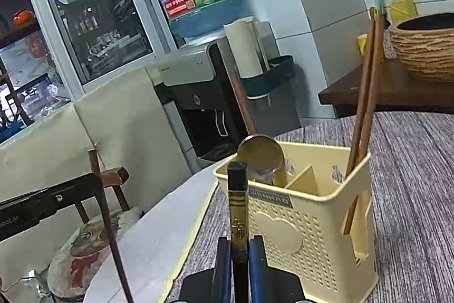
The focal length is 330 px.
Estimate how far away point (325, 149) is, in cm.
28.7
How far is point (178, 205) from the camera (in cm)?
61.3
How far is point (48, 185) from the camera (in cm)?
93.3
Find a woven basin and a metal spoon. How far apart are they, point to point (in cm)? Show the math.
Woven basin: pixel (446, 47), depth ≈ 61.0 cm
Metal spoon: pixel (262, 154), depth ≈ 32.9 cm
Gap in the image plane ≈ 53.3 cm
Depth gap = 61.0 − 32.9 = 28.1 cm
Straight-line distance = √(gap in the image plane² + depth gap²) = √(53.3² + 28.1²) = 60.3 cm
